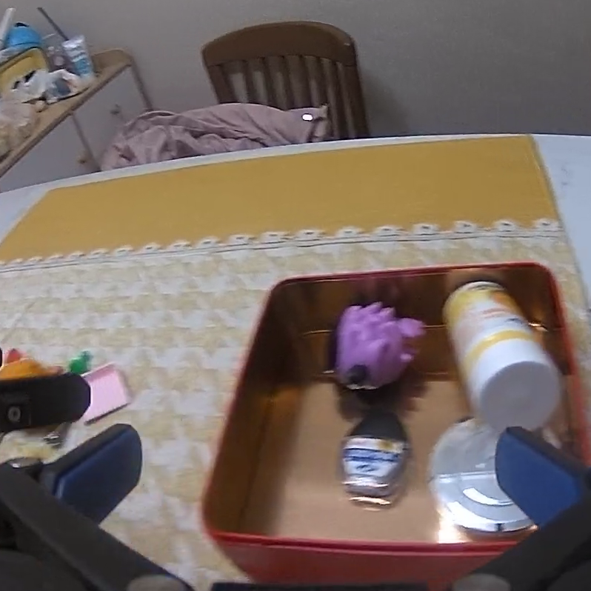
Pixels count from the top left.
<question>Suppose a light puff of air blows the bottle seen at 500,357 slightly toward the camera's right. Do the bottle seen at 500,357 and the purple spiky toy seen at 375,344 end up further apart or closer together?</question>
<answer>further apart</answer>
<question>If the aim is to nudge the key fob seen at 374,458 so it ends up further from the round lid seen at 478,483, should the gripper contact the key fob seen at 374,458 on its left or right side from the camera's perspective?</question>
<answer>right</answer>
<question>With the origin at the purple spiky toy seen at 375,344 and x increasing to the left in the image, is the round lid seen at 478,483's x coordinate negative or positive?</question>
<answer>negative</answer>
